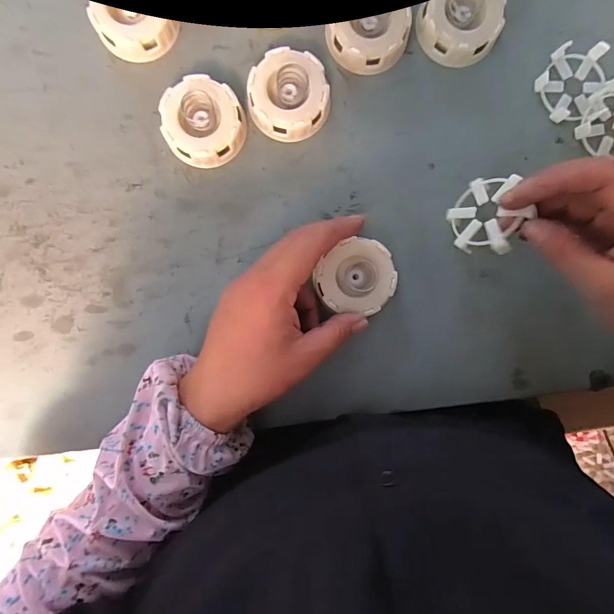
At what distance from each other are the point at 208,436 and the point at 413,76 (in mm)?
312

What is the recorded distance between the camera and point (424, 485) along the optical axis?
207mm

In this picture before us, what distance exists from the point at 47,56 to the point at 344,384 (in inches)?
13.74

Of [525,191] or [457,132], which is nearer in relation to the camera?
[525,191]

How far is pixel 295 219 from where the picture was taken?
318 mm

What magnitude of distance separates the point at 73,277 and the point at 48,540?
18.6cm

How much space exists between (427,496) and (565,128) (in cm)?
30.1

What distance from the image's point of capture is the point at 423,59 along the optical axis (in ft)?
1.037

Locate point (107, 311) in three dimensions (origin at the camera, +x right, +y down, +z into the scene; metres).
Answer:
(-0.158, 0.004, 0.314)

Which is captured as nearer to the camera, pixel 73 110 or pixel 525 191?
pixel 525 191

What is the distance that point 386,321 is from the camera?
326 mm

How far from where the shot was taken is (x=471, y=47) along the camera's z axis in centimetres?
29.9

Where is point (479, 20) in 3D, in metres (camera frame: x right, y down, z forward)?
(0.130, -0.217, 0.299)

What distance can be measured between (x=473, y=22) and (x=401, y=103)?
7.6cm

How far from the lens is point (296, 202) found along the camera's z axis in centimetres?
31.7

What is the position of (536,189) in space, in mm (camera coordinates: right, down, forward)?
(140, -72, 242)

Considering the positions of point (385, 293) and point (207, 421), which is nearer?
point (207, 421)

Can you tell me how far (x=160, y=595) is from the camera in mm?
202

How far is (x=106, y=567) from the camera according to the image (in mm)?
250

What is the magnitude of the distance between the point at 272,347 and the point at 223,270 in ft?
0.314

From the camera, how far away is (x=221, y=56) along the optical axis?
0.311 meters
